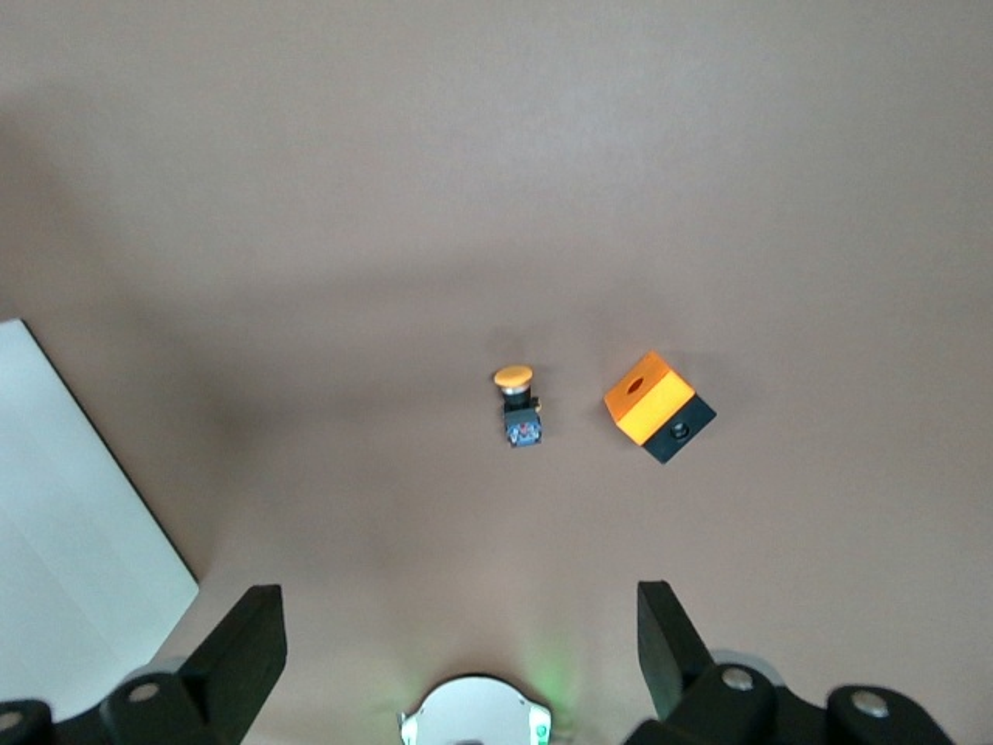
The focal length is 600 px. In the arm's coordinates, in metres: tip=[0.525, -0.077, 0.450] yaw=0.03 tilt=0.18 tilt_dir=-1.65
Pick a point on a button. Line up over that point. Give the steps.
Button: pixel (520, 407)
Going straight down, the gripper lands at: (492, 303)
Gap right in the picture ≈ 0.027 m
Gap up in the picture ≈ -0.104 m
Picture right, in the arm's axes = (cos(yaw), sin(yaw)) = (cos(0.03), sin(0.03)) = (1.000, 0.030)
Picture up, in the arm's axes = (-sin(yaw), cos(yaw)) = (-0.030, 1.000)
Move = gap right * picture right + gap up * picture up = 0.027 * (1.000, 0.030) + (-0.104) * (-0.030, 1.000) = (0.030, -0.103) m
Goal = tip + move = (0.525, -0.077) + (0.030, -0.103) = (0.555, -0.180) m
Distance to move = sqrt(0.030^2 + (-0.103)^2) = 0.107 m
Lined up already (within 0.02 m)? 0.107 >= 0.02, so no
